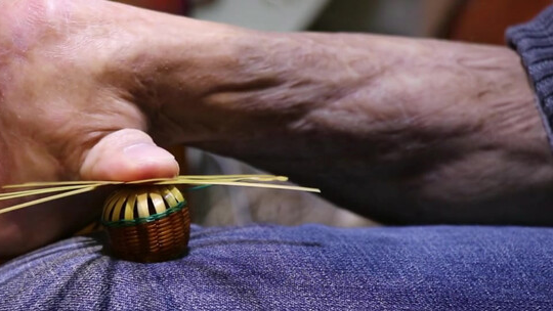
the small round woven object measured width: 38 mm
the small round woven object observed depth: 464 mm
